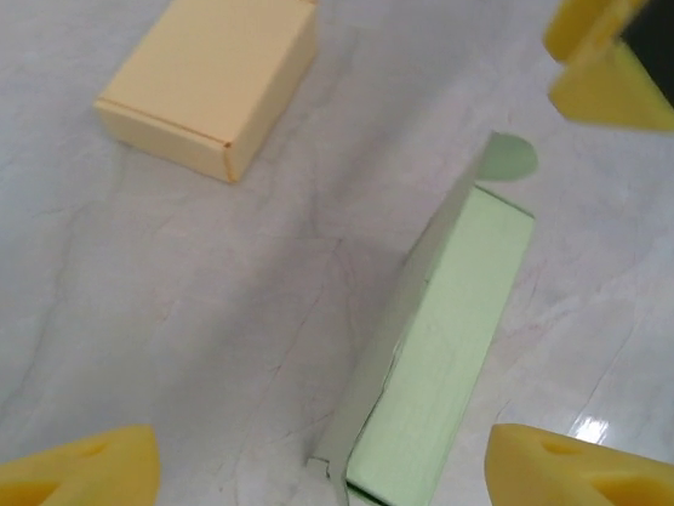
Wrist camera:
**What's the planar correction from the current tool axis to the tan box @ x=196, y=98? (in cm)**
8.2cm left, 3.5cm up

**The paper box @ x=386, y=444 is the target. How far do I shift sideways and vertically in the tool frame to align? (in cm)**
2.5cm right, 6.8cm down

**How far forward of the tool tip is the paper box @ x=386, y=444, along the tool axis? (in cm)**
around 6.6cm

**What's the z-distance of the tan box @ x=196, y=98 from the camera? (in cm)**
around 32.0cm

